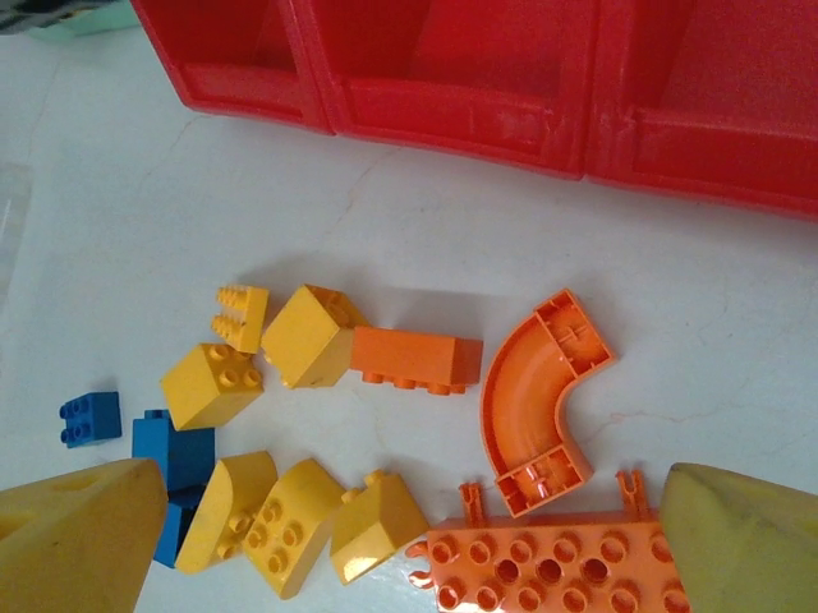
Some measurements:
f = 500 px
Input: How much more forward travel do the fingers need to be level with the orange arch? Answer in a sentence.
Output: The along-axis distance from the fingertips to the orange arch works out to 89 millimetres.
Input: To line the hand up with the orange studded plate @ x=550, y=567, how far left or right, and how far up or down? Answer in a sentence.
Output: Aligning the claw with the orange studded plate in the tool frame takes 51 millimetres right and 96 millimetres down.
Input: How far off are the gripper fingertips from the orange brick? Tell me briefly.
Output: The orange brick sits 107 millimetres from the gripper's fingertips.
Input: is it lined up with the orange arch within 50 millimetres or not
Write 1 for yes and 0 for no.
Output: 0
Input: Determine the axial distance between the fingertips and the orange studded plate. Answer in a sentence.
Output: The orange studded plate lies ahead of the gripper tips, along the gripper axis, by 52 millimetres.
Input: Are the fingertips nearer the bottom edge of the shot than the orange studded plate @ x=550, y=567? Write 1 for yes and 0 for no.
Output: 0.
